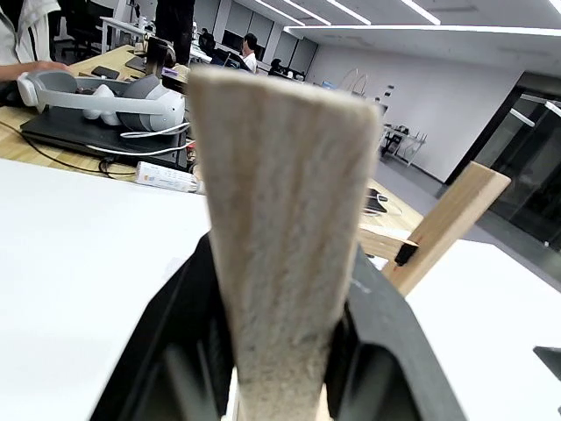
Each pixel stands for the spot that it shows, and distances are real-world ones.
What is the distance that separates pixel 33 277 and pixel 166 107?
0.411 m

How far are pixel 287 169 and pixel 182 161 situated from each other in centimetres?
52.4

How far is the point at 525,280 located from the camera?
26.72 inches

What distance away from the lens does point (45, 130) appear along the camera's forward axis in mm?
431

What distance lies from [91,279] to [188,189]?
0.234 meters

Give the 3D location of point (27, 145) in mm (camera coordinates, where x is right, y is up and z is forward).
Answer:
(-398, 114, 417)

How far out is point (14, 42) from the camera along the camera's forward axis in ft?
2.518

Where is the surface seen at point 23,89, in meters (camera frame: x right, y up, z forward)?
(-0.454, 0.225, 0.462)

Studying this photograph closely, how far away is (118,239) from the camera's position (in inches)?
12.34

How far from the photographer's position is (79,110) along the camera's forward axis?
519mm

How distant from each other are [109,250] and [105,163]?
0.221 m

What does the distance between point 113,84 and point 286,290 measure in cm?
61.8

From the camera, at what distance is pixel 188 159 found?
0.559m

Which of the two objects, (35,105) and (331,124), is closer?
(331,124)

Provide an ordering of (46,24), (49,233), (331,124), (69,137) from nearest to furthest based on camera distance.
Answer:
(331,124) → (49,233) → (69,137) → (46,24)

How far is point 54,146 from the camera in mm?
440

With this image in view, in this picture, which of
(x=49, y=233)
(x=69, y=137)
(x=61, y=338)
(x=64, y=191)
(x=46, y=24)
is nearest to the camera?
(x=61, y=338)

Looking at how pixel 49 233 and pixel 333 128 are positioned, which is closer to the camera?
pixel 333 128

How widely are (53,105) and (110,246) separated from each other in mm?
385

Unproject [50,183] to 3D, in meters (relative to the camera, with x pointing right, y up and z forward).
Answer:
(-0.301, 0.044, 0.350)

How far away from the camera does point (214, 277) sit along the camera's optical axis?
6.3 cm

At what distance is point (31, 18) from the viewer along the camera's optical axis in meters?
0.786

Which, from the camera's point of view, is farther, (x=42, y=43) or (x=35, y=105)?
(x=42, y=43)
